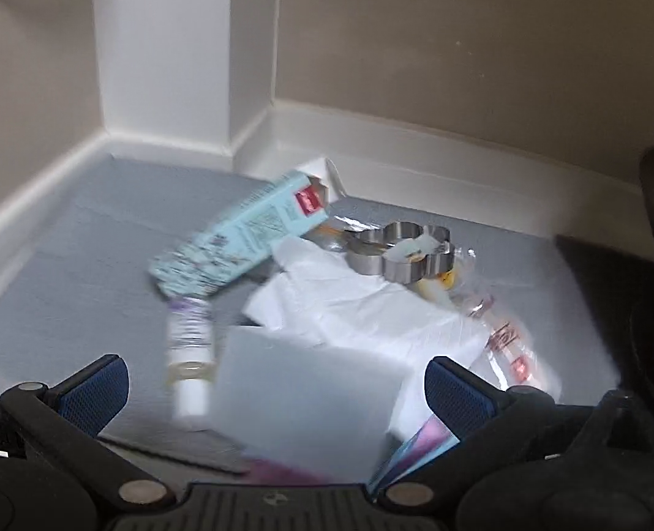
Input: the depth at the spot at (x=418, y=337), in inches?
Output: 9.6 inches
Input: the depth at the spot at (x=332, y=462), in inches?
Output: 8.7 inches
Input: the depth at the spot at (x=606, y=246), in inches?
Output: 17.0 inches
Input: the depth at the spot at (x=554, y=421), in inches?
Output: 3.3 inches
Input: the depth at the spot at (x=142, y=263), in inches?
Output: 13.7 inches
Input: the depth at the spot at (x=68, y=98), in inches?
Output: 14.3 inches
